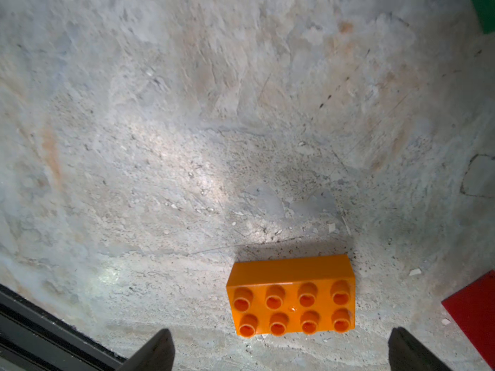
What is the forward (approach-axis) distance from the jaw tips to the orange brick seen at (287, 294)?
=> Still 1.0 in.
